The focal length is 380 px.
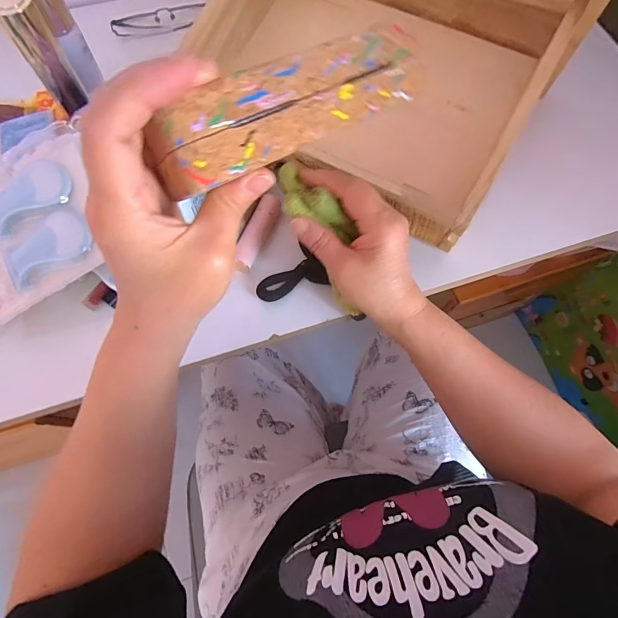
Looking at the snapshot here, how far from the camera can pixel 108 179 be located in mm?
149

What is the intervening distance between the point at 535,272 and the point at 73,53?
682 millimetres

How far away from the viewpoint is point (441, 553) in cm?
22.5

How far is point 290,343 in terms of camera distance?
1027 millimetres

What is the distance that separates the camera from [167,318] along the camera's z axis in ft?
0.65

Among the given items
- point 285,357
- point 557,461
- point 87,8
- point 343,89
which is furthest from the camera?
point 285,357

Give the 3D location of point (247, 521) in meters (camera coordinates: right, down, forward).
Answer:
(-0.074, 0.253, 0.450)

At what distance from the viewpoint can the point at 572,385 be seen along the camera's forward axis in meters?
0.98

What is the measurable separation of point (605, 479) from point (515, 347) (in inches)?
37.82

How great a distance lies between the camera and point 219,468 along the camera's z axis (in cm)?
50.4

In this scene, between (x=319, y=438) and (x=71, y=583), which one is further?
(x=319, y=438)

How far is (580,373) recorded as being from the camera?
0.93 meters

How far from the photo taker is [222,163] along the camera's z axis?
0.568 ft

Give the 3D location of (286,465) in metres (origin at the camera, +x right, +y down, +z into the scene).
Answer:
(-0.030, 0.209, 0.505)

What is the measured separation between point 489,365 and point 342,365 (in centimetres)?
74.0

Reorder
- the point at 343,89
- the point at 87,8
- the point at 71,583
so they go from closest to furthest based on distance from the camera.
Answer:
the point at 343,89 < the point at 71,583 < the point at 87,8

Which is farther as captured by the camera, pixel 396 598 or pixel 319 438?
pixel 319 438

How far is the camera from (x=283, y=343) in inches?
40.23

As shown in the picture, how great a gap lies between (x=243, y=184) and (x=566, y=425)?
0.29 m

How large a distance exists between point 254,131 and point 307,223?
113mm

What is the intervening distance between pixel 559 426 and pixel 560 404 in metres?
0.02

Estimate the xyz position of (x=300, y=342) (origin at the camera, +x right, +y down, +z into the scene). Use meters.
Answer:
(-0.024, 0.090, 1.030)

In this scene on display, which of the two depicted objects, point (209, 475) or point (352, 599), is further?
point (209, 475)
